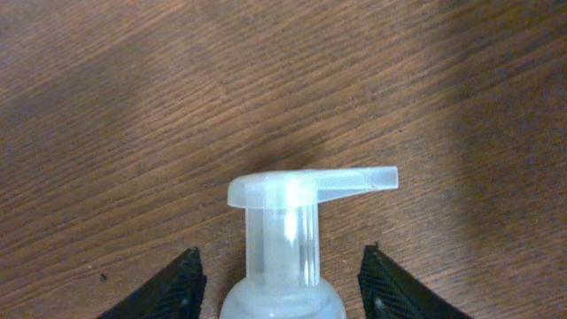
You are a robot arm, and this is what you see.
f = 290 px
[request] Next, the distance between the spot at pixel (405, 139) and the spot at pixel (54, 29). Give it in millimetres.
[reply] 193mm
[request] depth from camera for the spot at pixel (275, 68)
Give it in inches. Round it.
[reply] 5in
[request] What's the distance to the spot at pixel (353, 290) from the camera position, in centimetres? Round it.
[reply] 12cm
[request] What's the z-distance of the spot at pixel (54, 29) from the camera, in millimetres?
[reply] 159mm
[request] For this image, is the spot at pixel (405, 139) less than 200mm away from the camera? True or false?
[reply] True
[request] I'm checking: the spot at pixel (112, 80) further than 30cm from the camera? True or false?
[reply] False
